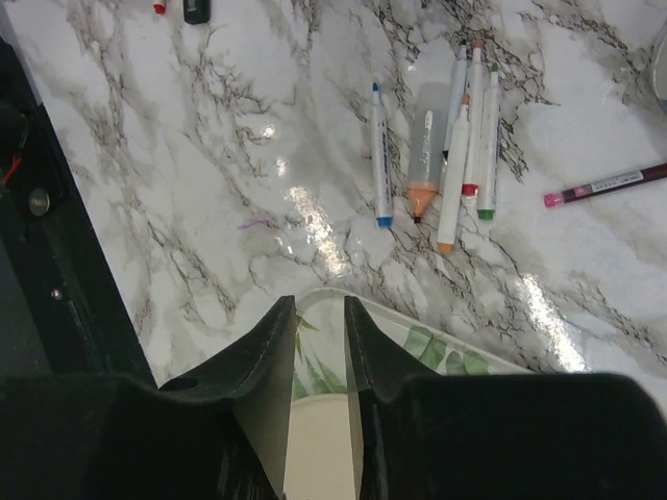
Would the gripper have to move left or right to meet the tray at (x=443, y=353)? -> right
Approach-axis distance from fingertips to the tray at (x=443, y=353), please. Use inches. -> 2 in
